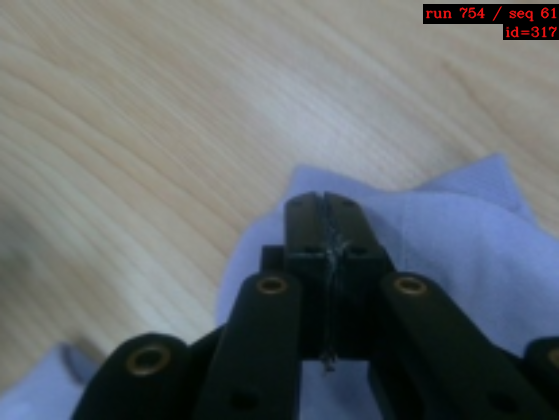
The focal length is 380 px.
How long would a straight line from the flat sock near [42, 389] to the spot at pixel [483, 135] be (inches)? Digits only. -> 6.6
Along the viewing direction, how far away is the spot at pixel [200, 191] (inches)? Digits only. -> 5.5
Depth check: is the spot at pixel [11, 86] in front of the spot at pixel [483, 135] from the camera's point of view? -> No.
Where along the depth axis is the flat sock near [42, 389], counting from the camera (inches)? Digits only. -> 4.6
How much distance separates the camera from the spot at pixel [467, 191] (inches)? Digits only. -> 4.9
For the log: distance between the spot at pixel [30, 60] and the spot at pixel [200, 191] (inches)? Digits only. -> 4.1
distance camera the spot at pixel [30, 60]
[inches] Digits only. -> 6.6
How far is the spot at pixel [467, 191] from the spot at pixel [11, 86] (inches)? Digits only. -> 7.5
